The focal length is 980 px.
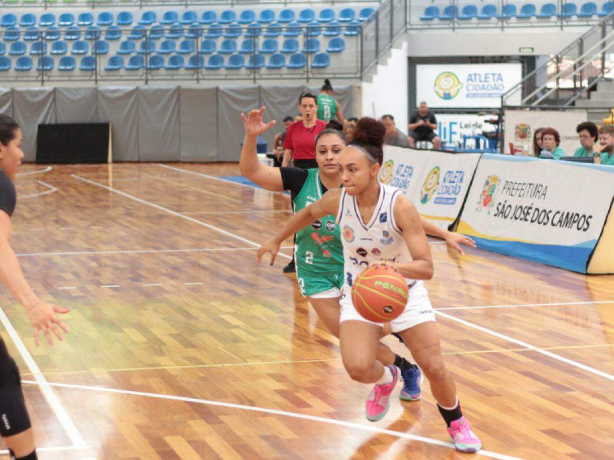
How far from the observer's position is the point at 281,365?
22.3 feet

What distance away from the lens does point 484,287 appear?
32.1 ft

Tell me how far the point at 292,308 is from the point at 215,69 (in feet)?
71.0

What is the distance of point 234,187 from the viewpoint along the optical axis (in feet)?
70.2

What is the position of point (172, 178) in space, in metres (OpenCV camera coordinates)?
(-3.29, -1.26, 23.92)

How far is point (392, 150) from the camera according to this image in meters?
15.8

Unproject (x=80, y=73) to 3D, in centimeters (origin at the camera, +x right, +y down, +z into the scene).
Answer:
(-700, -483, 3033)

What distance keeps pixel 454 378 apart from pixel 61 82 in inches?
1024

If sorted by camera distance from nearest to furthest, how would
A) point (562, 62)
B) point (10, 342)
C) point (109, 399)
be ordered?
point (109, 399)
point (10, 342)
point (562, 62)

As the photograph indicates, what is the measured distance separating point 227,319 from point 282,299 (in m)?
0.99

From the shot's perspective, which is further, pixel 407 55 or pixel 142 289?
pixel 407 55

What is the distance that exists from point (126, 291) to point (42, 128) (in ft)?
70.6

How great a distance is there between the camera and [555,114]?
1778 centimetres

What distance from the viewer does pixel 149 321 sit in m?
8.28

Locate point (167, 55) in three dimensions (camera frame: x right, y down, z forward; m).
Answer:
(-4.26, -5.34, 29.97)

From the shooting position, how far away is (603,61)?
73.0 feet

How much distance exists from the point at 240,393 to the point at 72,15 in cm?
2802

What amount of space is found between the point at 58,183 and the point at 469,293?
49.8 ft

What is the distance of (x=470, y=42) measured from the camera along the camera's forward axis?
90.9 feet

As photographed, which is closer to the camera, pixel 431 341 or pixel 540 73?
pixel 431 341

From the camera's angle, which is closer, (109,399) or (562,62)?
(109,399)

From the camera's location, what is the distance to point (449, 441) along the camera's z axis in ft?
16.8

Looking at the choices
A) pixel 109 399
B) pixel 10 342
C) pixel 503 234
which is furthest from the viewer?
pixel 503 234
